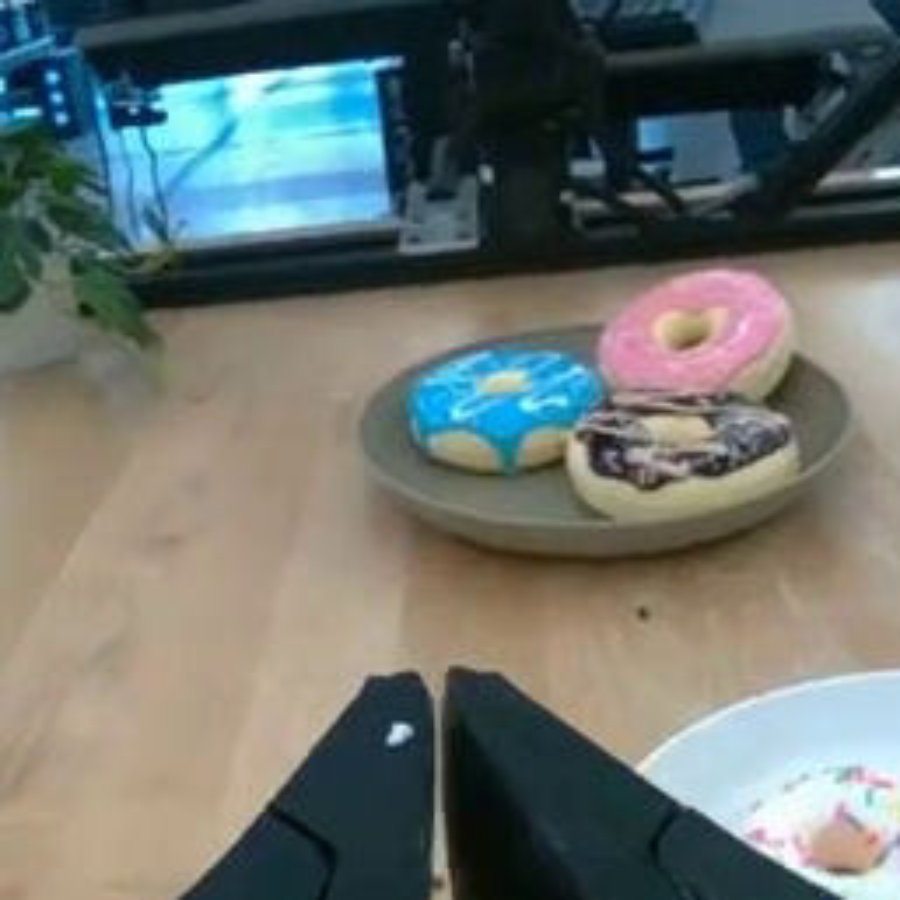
Q1. For someone facing the camera, would it be right to tell them the tiny blue donut at (499,404) is on their right compared to the pink frosted donut at (702,334)?
A1. Yes

Q2. Scanning the picture left to right like English text, which would you reach first, the tiny brown donut at (670,453) or the tiny blue donut at (499,404)?
A2. The tiny blue donut

